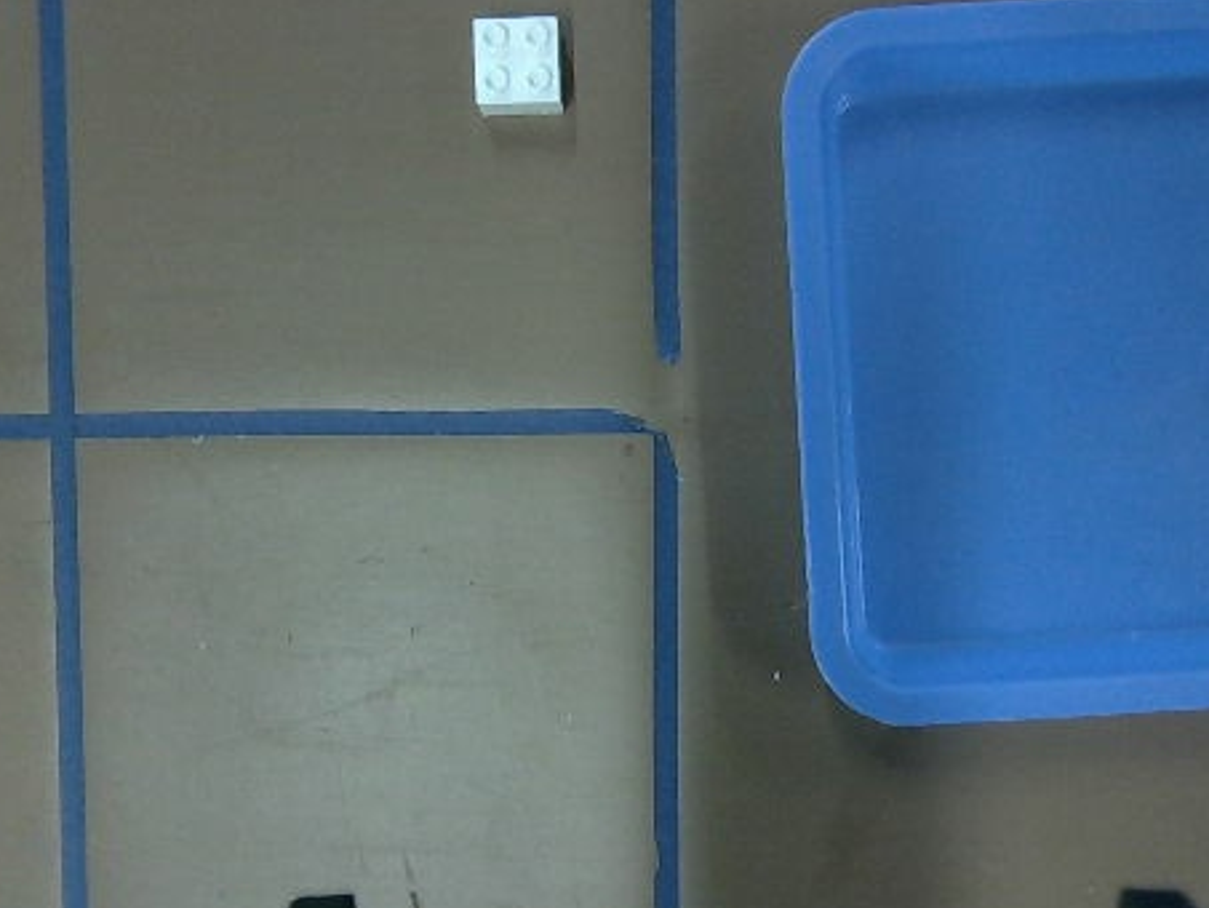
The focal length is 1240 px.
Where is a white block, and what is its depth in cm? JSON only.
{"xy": [519, 49], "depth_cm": 46.7}
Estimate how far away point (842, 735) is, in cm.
49.8
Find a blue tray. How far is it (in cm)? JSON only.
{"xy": [1140, 257], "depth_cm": 48.8}
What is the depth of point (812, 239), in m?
0.454
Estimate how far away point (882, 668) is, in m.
0.478
